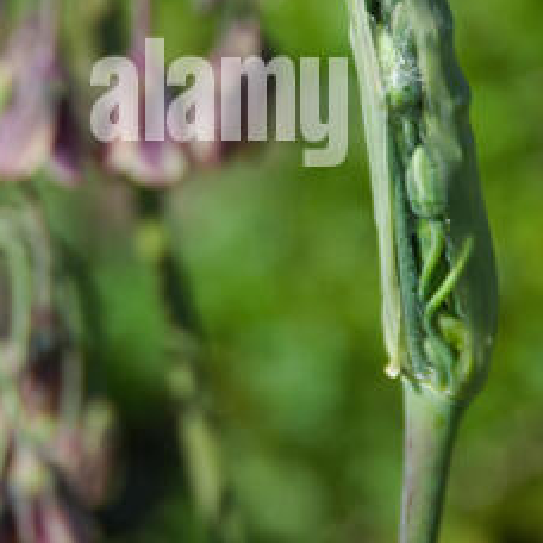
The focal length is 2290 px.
Of the split bud sheath and the flower head at <34, 117>, the one with the larger depth is the flower head.
The camera sees the surface at <453, 153> at a depth of 9.7in.
Taking depth into account, the split bud sheath at <406, 98> and the surface at <453, 153> are 0.3in apart.
